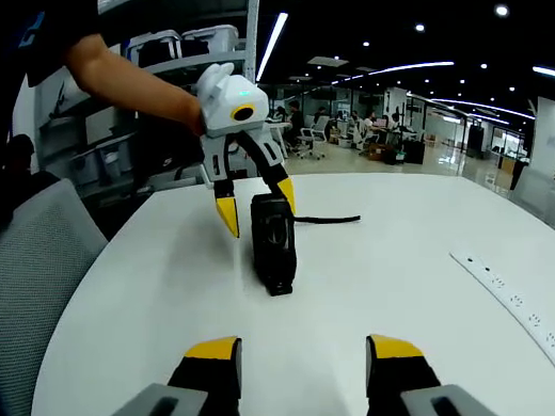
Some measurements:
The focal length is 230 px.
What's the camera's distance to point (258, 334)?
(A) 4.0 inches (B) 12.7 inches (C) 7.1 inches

(C) 7.1 inches

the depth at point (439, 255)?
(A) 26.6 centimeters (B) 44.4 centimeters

(A) 26.6 centimeters

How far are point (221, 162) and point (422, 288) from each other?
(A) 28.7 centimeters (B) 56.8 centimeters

(A) 28.7 centimeters

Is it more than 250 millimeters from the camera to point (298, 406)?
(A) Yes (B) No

(B) No

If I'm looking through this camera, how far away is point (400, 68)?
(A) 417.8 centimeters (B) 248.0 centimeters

(A) 417.8 centimeters

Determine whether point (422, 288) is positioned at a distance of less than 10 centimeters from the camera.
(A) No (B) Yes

(A) No

